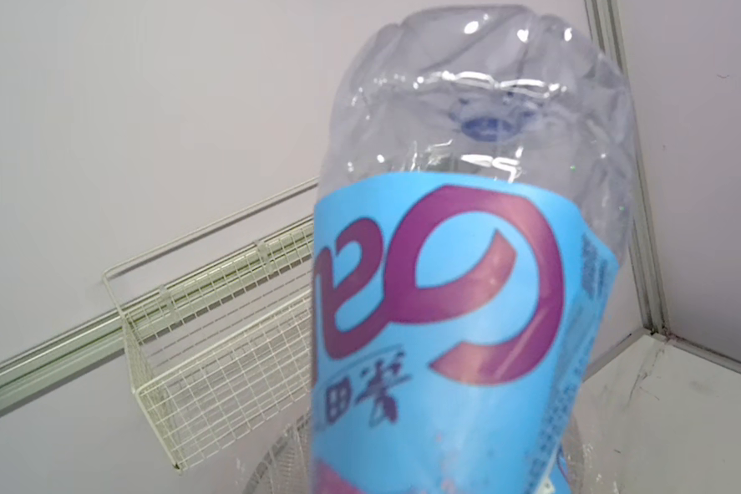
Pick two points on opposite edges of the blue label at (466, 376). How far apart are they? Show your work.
True span ≈ 3.9 cm
Edges: (315, 374), (581, 378)
Span in pixels = √((581 - 315)² + (378 - 374)²) = 266 px
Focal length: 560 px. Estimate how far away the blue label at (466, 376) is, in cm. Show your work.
Depth = focal length × true span / span in pixels = 560 × 3.9 / 266 = 8.2 cm
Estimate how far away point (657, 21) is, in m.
0.76
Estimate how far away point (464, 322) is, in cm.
7.5
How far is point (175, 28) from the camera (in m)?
0.54
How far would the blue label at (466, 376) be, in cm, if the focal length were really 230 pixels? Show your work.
Depth = focal length × true span / span in pixels = 230 × 3.9 / 266 = 3.4 cm
